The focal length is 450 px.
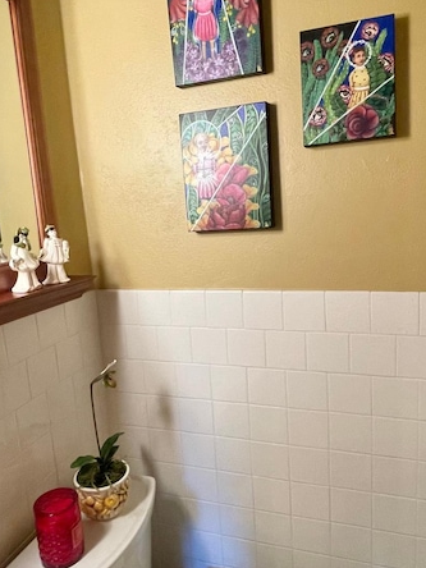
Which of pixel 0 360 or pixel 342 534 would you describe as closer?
pixel 0 360

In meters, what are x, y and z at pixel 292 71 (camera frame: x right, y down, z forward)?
(0.19, -0.51, 1.06)

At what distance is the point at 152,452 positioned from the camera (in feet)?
4.55

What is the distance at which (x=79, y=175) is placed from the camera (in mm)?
1302

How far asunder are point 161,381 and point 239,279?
1.31 ft

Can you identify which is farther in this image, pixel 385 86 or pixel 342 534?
pixel 342 534

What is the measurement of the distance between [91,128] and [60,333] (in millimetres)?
581

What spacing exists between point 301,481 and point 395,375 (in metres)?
0.41

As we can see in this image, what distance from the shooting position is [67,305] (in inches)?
48.6

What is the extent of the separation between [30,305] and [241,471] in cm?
75

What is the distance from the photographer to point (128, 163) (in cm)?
124

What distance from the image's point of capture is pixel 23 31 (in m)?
1.10

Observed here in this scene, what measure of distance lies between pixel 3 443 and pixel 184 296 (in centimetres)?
57

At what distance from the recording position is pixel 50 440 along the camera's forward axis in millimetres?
1163

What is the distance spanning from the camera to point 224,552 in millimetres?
1373

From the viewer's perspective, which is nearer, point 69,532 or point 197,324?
point 69,532

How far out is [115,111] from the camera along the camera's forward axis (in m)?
1.23

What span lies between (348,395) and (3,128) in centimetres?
110

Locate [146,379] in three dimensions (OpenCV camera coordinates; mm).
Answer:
(-200, 285, 1348)

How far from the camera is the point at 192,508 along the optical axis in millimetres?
1377

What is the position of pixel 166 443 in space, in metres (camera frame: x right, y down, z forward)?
(-0.14, 0.48, 1.36)
